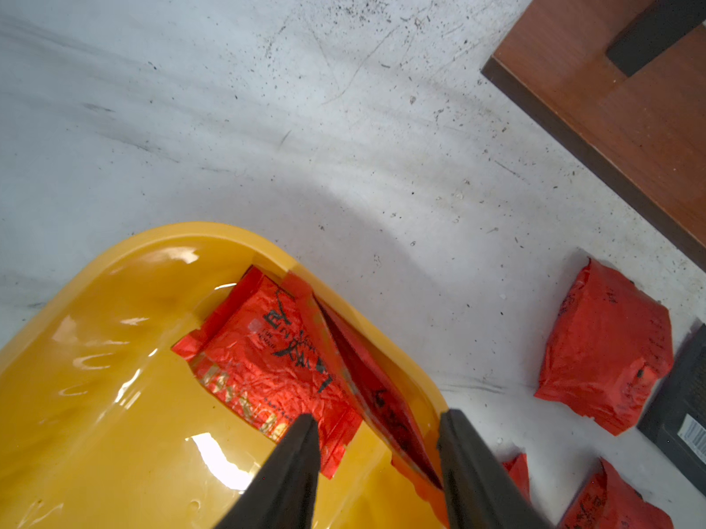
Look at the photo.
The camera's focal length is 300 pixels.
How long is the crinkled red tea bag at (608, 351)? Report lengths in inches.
A ruler laid along the crinkled red tea bag at (608, 351) would read about 3.3 in.
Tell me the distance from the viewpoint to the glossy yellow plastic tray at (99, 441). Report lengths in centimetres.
The depth of the glossy yellow plastic tray at (99, 441) is 15.0 cm.
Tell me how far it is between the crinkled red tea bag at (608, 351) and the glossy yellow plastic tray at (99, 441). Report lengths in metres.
The distance from the crinkled red tea bag at (608, 351) to the glossy yellow plastic tray at (99, 441) is 0.278 m.
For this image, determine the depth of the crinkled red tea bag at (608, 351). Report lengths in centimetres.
From the viewpoint of this photo, the crinkled red tea bag at (608, 351) is 17.3 cm away.
